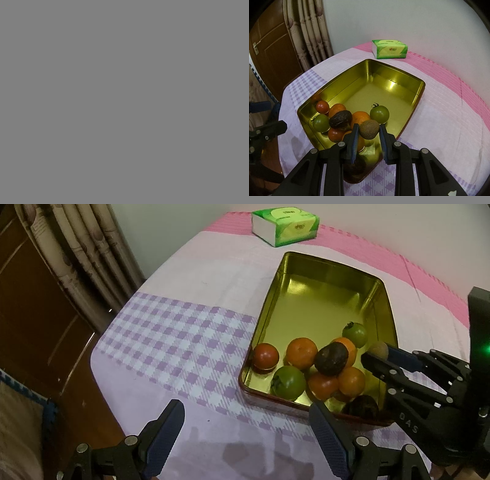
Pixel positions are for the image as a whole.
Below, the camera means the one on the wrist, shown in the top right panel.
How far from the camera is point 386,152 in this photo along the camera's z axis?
0.234ft

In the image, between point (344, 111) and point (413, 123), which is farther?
point (413, 123)

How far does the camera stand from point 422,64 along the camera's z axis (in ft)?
1.040

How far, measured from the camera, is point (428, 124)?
16.6 centimetres

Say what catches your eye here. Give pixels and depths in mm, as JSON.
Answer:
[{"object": "red tomato", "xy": [322, 106], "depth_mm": 181}, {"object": "green tissue pack", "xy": [389, 49], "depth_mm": 306}, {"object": "dark wrinkled fruit", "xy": [340, 120], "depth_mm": 129}, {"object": "brown kiwi", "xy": [369, 129], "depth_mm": 105}, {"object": "gold tin tray", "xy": [399, 72], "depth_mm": 210}]

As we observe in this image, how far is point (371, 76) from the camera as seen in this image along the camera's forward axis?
0.265m

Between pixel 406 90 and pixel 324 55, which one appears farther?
pixel 324 55

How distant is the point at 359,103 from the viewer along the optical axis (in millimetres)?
209

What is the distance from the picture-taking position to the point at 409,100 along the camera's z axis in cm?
20.5

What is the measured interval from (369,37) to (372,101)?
0.525 metres

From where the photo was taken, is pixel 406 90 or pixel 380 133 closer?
pixel 380 133

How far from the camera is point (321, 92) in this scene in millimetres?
186

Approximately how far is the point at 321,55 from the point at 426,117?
45.25 inches

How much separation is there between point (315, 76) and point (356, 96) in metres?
0.204

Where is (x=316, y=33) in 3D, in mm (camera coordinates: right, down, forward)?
(-567, -748, 677)

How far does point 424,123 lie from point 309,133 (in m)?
0.226

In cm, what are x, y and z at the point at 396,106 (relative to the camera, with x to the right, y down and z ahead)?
(6.0, 0.9, 19.8)

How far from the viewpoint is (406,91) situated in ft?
0.726
